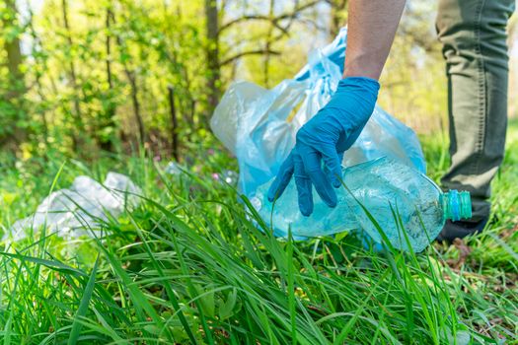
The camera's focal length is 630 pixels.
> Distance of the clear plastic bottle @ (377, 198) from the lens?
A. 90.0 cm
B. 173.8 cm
A
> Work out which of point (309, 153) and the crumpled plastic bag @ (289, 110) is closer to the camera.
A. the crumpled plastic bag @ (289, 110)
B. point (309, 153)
B
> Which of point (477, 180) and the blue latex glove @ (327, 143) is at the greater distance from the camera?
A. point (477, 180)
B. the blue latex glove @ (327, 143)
A
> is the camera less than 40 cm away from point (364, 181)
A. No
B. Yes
A
